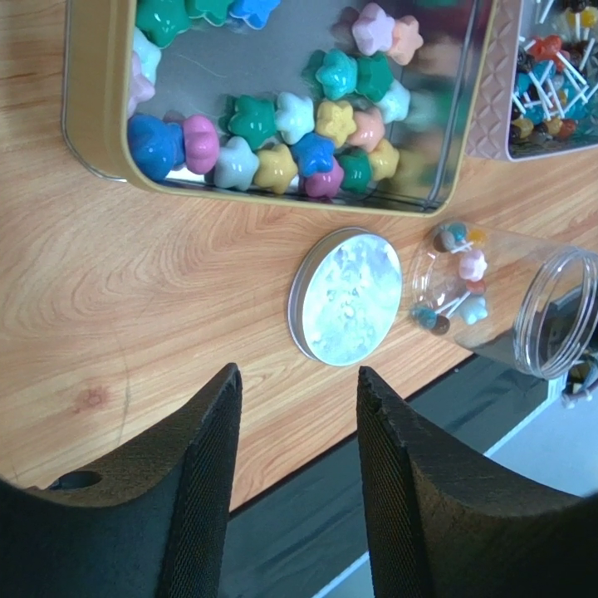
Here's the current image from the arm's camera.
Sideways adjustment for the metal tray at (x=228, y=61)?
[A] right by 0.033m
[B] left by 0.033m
B
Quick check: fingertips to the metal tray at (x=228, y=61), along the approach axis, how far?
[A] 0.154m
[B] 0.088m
A
